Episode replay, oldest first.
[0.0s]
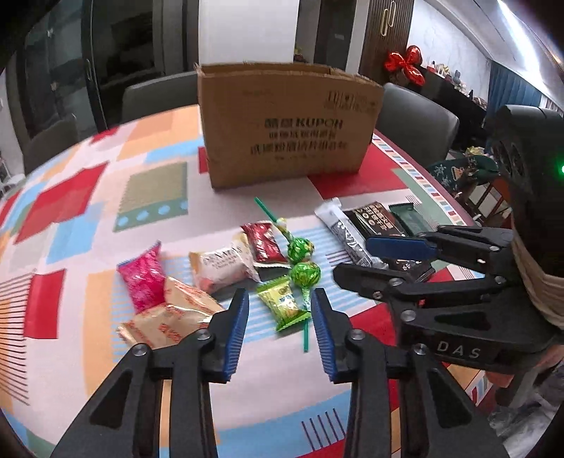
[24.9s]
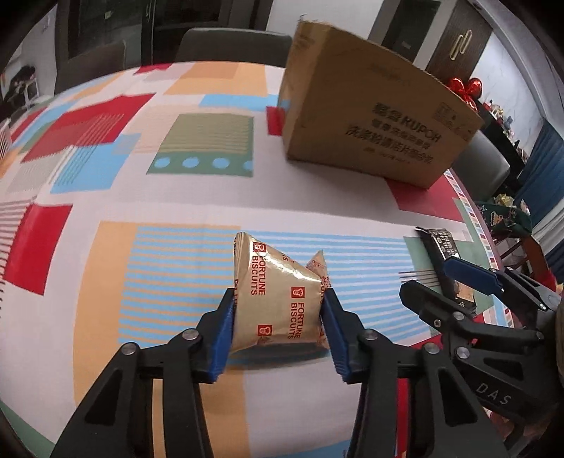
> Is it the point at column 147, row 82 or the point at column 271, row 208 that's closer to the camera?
point at column 271, row 208
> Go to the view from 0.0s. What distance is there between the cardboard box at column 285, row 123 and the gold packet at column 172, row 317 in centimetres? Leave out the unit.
22.3
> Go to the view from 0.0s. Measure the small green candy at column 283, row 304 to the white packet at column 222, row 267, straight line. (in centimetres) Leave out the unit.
5.9
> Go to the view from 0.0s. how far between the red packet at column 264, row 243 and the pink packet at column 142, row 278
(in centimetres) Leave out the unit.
11.5
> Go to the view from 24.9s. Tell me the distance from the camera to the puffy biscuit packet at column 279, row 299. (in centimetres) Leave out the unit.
10.4
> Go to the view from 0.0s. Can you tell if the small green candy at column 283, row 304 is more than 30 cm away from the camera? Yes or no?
No
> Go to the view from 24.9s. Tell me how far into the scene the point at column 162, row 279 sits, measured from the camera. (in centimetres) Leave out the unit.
13.2
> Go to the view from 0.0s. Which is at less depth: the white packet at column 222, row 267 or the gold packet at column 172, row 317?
gold packet
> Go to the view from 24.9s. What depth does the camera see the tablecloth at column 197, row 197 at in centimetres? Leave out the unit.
17.3
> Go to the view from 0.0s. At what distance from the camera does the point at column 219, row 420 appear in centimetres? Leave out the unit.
11.5
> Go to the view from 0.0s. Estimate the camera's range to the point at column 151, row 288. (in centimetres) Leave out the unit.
15.5
